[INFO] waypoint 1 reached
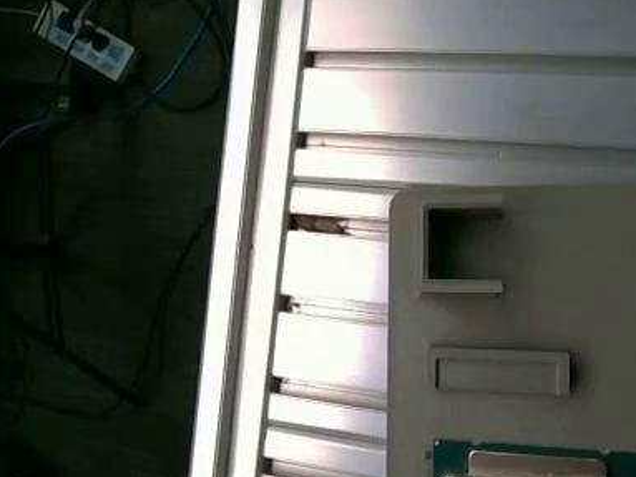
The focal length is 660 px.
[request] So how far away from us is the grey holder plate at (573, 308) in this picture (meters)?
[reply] approximately 0.277 m
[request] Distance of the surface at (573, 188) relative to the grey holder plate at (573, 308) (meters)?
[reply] approximately 0.050 m
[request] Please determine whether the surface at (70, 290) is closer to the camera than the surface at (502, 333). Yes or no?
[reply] no
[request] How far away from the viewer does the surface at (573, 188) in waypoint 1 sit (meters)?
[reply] approximately 0.283 m
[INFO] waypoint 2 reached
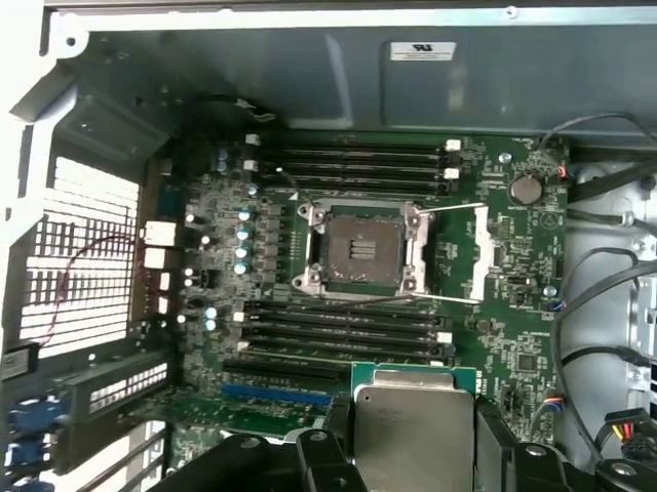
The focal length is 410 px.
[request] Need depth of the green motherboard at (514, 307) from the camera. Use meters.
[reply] approximately 0.272 m
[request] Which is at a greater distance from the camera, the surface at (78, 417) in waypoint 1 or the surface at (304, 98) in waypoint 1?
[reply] the surface at (78, 417) in waypoint 1
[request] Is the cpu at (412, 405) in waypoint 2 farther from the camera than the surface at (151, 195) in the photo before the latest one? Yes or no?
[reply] no
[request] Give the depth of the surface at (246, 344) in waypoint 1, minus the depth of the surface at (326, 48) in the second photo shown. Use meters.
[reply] 0.118 m
